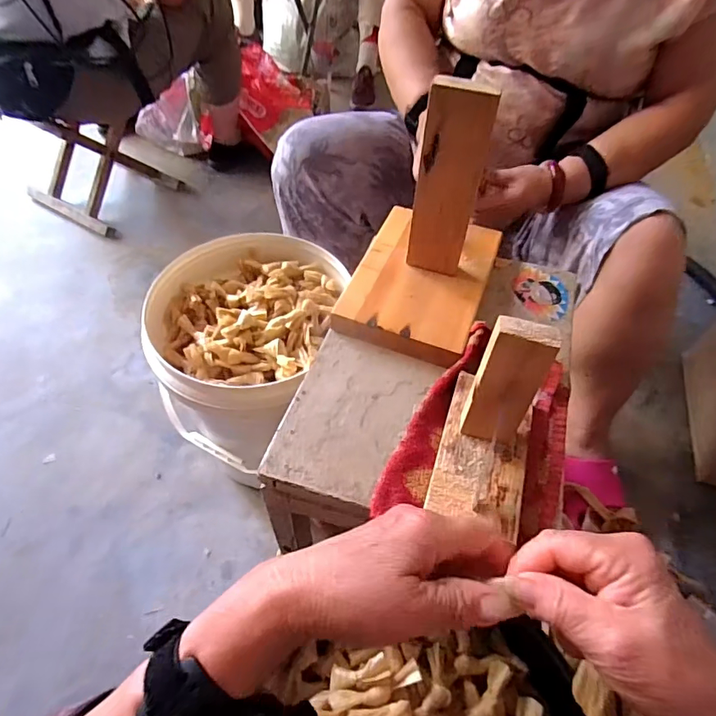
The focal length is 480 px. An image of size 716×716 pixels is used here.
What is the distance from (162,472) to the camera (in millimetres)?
892

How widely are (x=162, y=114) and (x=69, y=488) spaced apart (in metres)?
1.122

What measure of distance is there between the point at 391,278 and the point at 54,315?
37.69 inches

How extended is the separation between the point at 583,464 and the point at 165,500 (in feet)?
2.440

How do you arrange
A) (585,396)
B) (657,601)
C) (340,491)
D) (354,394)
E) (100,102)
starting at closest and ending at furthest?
(657,601) → (340,491) → (354,394) → (585,396) → (100,102)

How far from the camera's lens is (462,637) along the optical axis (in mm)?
454

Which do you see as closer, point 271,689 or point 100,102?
point 271,689

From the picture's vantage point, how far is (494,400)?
0.372 metres

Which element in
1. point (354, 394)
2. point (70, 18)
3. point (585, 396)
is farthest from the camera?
point (70, 18)

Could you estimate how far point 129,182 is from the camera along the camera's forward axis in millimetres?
1431

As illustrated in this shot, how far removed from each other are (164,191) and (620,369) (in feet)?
4.308

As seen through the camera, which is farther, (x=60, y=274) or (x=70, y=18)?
(x=60, y=274)

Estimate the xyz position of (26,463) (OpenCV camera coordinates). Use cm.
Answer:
(-62.5, 19.9, 90.2)

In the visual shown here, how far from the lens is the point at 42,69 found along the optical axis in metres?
0.990

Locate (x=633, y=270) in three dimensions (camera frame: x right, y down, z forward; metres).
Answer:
(0.362, -0.115, 0.628)

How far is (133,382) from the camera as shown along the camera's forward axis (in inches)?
40.02

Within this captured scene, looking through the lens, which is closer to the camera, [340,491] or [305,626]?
[305,626]

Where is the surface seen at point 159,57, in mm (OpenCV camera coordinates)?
(-459, -694, 1104)

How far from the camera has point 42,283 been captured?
1185mm

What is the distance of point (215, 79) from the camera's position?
4.518 feet

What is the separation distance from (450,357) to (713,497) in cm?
77.4

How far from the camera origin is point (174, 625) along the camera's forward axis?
256 mm

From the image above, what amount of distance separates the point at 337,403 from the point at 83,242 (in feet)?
3.729
